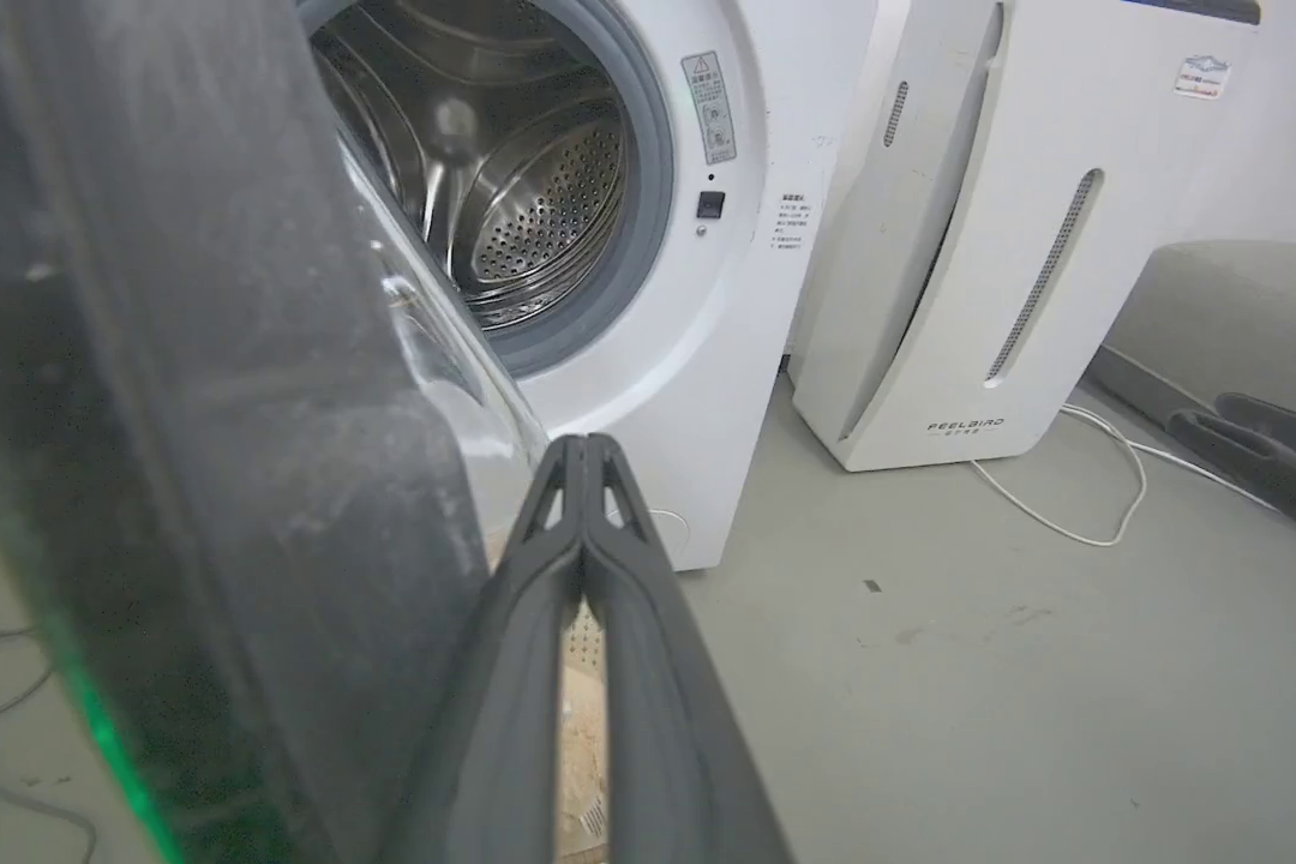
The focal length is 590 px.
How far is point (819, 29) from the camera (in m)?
0.412
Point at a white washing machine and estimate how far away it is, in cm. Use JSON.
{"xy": [657, 118], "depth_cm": 44.1}
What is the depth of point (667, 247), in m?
0.509
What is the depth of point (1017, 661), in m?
0.696
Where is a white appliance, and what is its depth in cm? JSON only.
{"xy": [1041, 142], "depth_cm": 65.2}
